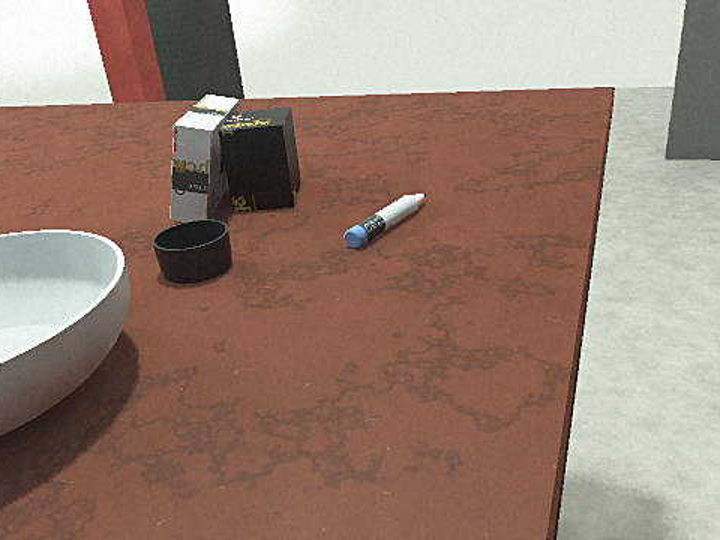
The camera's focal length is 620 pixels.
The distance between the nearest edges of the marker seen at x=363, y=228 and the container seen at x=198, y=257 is 7.6 cm.
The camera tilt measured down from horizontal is 27°.
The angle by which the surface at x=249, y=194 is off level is 90°.
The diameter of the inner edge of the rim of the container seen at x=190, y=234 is 4.6 cm.
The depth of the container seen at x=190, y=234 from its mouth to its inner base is 1.8 cm.
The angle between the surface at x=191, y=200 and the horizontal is 90°.
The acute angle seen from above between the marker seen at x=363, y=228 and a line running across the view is 54°.
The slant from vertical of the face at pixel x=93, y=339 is 10°.
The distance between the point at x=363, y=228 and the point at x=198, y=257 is 10.9 cm.
